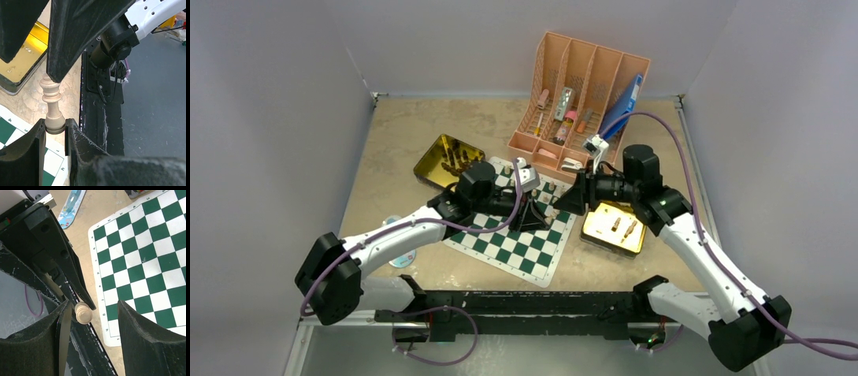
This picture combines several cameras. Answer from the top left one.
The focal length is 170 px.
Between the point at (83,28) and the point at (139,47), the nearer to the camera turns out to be the point at (83,28).
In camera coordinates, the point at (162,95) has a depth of five hundred sixty-three millimetres.
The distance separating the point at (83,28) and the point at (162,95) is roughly five hundred eighteen millimetres.
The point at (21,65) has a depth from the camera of three hundred fifty-seven millimetres.
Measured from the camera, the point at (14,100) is three hundred twenty-one millimetres away.
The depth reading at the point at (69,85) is four hundred seven millimetres.
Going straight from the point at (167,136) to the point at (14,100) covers four hundred nineteen millimetres.
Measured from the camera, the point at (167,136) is four hundred ninety-five millimetres away.
